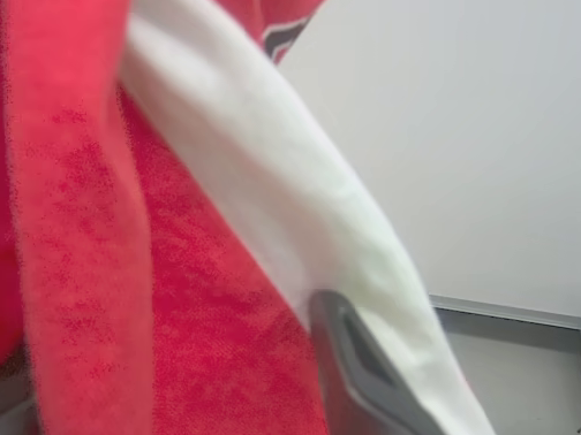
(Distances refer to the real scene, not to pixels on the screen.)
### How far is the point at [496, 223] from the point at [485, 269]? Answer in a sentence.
It's about 6.9 centimetres.

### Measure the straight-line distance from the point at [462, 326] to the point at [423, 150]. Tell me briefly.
Around 31.0 centimetres, point to point.

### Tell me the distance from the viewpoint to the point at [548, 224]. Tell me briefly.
Depth: 69.5 centimetres.

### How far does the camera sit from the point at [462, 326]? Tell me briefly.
Approximately 84.9 centimetres.

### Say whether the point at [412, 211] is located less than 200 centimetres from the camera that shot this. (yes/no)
Yes.

